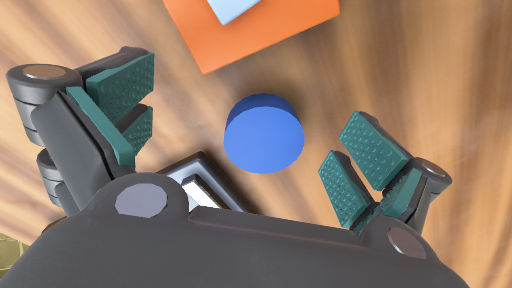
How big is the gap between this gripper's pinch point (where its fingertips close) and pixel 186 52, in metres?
0.060

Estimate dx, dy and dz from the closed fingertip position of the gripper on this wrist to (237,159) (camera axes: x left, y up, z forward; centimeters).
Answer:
(1.0, -2.4, 2.5)

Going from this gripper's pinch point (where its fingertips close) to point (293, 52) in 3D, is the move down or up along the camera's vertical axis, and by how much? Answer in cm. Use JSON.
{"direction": "up", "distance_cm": 4.5}

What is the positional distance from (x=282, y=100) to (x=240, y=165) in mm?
56

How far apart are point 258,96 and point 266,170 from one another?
0.180 feet

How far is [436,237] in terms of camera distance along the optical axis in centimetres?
25.9

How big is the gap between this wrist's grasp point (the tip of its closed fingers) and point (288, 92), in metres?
0.040

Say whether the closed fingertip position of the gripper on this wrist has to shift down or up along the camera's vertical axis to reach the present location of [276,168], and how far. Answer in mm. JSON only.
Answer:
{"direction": "down", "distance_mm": 31}

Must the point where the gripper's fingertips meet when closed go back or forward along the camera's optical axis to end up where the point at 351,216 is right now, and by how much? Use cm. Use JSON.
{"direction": "back", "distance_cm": 1.9}

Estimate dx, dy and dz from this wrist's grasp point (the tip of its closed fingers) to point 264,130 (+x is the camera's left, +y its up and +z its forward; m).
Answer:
(-0.009, -0.004, 0.010)

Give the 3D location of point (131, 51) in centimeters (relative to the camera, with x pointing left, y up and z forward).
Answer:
(5.5, 4.1, 9.4)

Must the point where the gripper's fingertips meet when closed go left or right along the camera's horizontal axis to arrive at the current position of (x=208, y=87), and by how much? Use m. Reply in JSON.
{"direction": "left", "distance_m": 0.030}

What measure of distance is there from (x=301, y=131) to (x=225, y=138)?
51 millimetres

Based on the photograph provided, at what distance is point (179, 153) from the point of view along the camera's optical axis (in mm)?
177

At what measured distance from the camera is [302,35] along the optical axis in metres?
0.129

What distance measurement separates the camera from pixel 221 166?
0.186 meters

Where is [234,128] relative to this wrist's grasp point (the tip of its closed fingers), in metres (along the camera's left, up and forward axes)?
(0.011, -0.003, 0.010)

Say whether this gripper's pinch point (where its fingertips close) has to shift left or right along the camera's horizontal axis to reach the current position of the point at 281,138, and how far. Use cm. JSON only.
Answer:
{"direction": "right", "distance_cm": 2.0}

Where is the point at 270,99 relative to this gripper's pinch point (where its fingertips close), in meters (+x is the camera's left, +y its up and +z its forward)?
(-0.013, 0.017, 0.012)

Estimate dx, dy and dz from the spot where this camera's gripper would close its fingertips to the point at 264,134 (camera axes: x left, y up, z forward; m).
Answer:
(-0.009, -0.006, 0.012)
